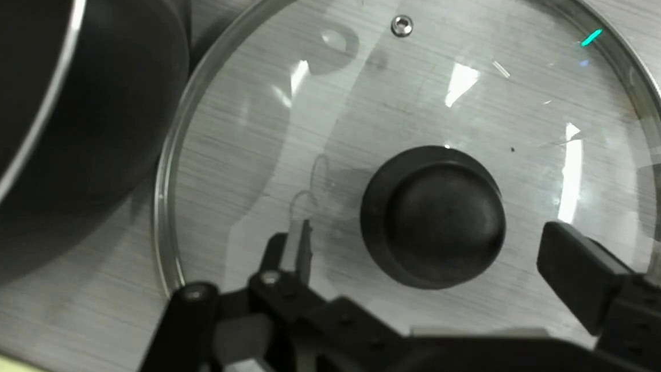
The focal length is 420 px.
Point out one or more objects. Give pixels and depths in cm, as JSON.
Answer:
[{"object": "lid", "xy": [344, 129], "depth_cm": 20.9}, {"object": "pot", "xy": [119, 123], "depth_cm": 12.9}]

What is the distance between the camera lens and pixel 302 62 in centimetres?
20.9

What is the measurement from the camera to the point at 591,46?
0.20 meters

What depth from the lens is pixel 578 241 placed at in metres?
0.14

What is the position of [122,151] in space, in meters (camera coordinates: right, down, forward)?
(-0.067, -0.011, 0.137)

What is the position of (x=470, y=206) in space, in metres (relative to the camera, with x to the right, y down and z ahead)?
(0.057, 0.009, 0.169)

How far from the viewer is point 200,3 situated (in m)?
0.21

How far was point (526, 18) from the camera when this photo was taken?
8.01 inches

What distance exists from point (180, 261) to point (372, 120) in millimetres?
119

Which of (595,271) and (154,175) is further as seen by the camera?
(154,175)

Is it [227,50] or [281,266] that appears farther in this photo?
[227,50]

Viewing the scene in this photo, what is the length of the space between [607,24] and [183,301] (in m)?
0.22

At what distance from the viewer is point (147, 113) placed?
14.4 cm

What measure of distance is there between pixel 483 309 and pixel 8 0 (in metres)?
0.28

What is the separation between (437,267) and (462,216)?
2.3 centimetres

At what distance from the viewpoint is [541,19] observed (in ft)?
0.67

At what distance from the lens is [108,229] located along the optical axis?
217 millimetres
